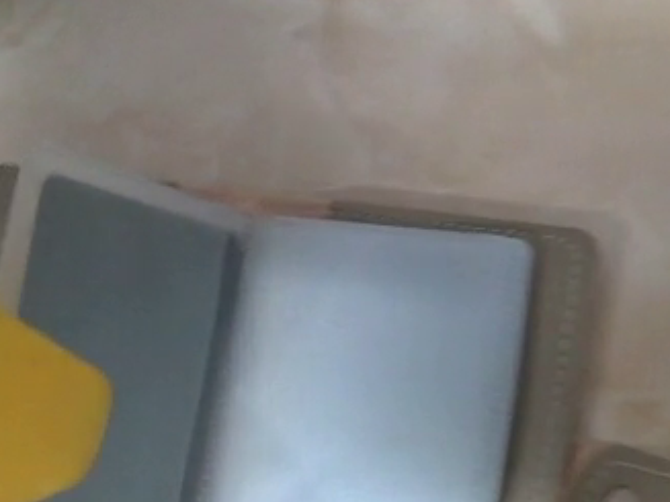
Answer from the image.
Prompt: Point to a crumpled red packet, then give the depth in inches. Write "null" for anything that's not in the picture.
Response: null

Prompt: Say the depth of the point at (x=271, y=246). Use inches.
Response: about 7.1 inches

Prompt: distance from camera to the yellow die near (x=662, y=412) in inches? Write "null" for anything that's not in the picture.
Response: null

